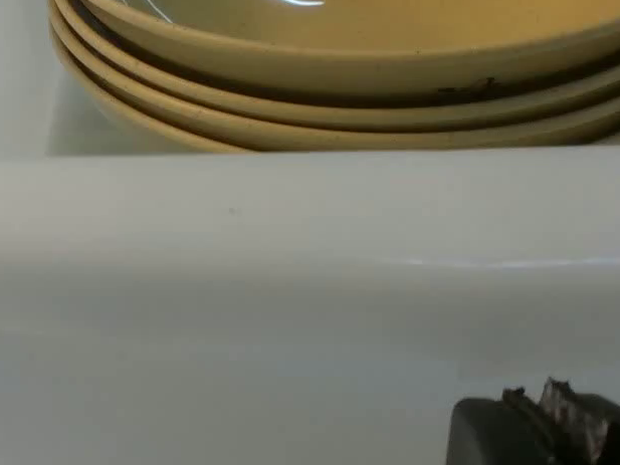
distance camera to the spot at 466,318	13.8cm
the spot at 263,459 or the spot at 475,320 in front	the spot at 475,320
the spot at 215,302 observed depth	13.5cm
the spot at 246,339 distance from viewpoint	13.9cm
